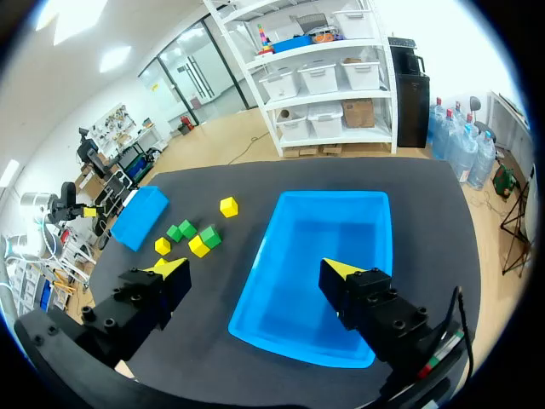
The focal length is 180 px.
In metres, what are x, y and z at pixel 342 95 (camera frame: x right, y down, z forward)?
(0.603, -0.758, 1.072)

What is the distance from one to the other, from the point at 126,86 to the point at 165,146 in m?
2.084

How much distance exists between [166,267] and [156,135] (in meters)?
4.994

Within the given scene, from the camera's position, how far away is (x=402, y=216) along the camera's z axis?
24.2 centimetres

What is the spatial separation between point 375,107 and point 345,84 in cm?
41.0

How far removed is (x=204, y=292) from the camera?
300 millimetres

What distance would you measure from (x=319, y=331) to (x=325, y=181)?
290 mm

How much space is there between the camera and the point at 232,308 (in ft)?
0.857

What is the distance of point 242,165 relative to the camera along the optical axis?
1.759 ft

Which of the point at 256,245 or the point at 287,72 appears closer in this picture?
the point at 256,245

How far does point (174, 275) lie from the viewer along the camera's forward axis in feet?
0.273

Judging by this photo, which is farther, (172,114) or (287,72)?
(172,114)

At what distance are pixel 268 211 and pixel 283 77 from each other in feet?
4.173

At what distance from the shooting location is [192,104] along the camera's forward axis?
3605 mm

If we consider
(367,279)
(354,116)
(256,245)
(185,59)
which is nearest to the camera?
(367,279)

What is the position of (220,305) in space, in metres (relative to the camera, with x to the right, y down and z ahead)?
(-0.072, 0.188, 0.271)

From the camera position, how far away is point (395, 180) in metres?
0.292

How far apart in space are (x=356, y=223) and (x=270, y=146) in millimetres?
1843

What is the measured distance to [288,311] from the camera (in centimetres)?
22.5

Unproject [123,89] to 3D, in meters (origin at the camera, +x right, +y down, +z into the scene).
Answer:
(-3.424, -2.718, 2.874)

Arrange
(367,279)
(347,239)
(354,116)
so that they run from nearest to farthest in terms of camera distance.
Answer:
(367,279) → (347,239) → (354,116)

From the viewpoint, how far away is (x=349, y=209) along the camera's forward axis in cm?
25.4
